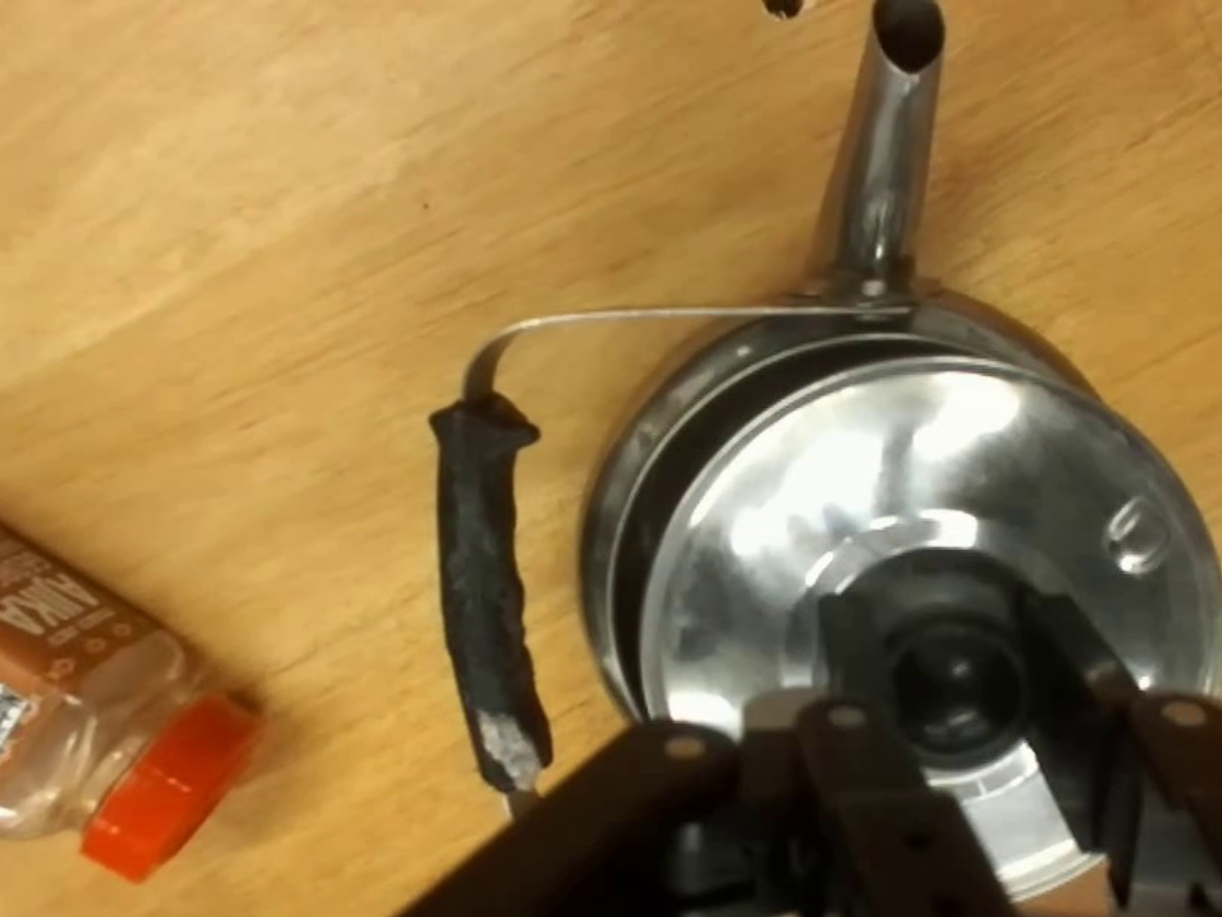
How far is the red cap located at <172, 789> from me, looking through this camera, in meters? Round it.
0.23 meters or so.
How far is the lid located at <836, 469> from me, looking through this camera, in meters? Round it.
0.17 meters or so.
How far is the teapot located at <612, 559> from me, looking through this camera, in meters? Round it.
0.19 meters or so.
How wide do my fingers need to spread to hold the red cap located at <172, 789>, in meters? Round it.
About 0.02 meters, judging by the image.
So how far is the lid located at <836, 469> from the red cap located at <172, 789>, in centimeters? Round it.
My estimate is 16 centimeters.
